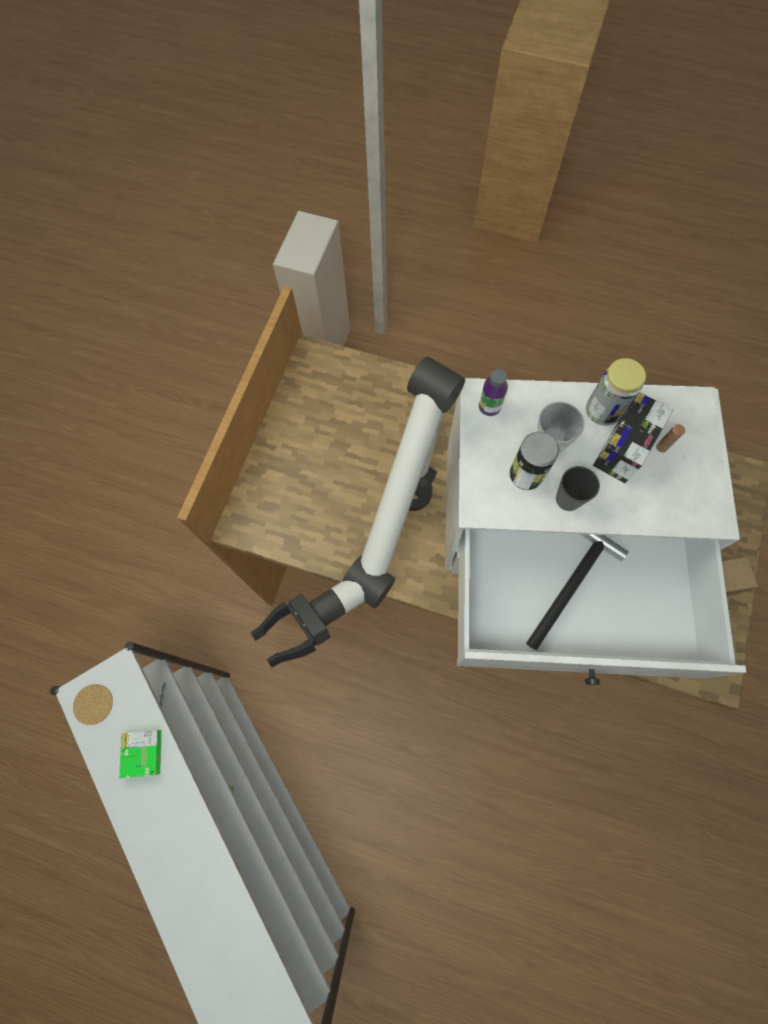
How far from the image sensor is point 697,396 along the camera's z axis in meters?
1.218

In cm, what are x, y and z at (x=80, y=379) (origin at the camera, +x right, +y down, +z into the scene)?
(-128.2, -56.0, 257.6)

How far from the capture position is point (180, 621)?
7.320 ft

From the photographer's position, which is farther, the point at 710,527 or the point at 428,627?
the point at 428,627

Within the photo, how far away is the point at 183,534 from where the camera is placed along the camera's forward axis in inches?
92.18

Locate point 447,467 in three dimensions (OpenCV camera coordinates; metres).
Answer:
(0.158, -0.111, 1.516)

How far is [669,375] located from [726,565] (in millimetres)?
1429

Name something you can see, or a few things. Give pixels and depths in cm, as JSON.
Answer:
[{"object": "bottle", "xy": [493, 393], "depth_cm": 113.5}, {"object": "cup", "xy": [577, 488], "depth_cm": 114.2}]

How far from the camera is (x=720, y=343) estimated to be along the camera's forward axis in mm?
2584

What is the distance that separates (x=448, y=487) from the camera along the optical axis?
145.1 cm

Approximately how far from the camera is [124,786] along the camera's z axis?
1.267 meters

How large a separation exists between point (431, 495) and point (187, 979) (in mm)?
1097

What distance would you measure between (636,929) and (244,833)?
132.3 centimetres

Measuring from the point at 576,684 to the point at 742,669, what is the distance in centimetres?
113.2

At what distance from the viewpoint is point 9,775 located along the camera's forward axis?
2.068 metres

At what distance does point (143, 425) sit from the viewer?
2.499 metres

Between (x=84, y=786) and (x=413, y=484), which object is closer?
(x=413, y=484)
